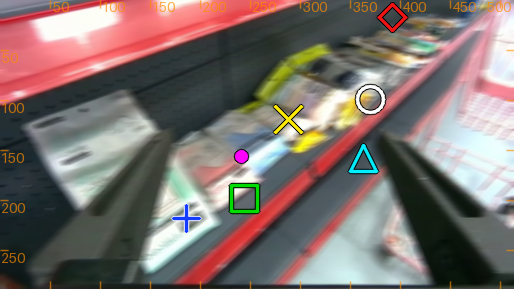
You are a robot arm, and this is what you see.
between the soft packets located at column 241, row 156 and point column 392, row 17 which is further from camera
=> point column 392, row 17
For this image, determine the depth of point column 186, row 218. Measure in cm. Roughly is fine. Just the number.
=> 48
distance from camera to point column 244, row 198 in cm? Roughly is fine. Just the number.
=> 55
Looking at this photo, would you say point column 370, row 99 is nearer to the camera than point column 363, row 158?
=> Yes
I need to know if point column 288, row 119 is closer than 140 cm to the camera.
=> Yes
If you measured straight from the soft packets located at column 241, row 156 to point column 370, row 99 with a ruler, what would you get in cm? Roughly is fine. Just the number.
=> 42
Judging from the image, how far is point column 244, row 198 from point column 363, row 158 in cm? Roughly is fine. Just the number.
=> 77
